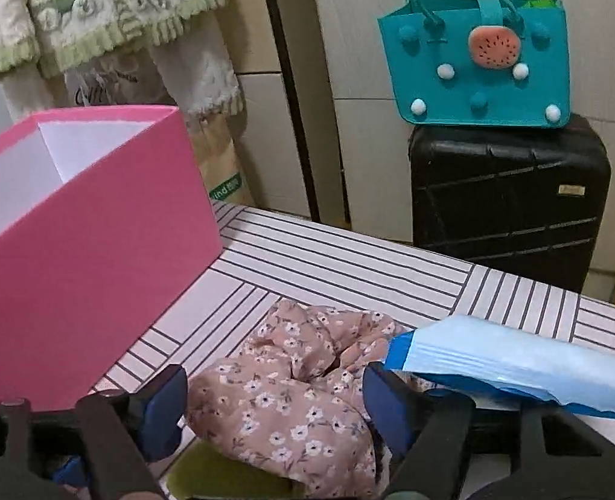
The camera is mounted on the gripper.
the floral scrunchie at (293, 398) z-depth (metres): 0.155
further back: the point at (73, 34) or the striped table at (583, 331): point at (73, 34)
the point at (264, 457) → the floral scrunchie at (293, 398) length (metres): 0.027
the point at (562, 143) distance from lens (metres): 0.640
the point at (264, 457) z-depth (metres): 0.134
camera-to-point at (337, 488) distance (metres): 0.133
viewer distance to the point at (505, 377) (metres): 0.087
